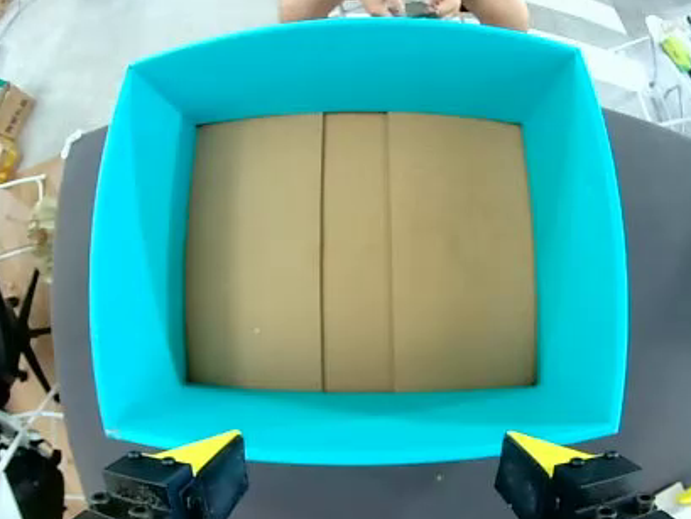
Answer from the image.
Comparing how far the point at [631, 205] and the point at [566, 218] are from the camera, the nearer is the point at [566, 218].
The point at [629, 457] is at a depth of 28.8 cm.
The camera is separated from the point at [196, 235] by 35.0 cm.
The point at [315, 202] sits 34.3 cm from the camera.
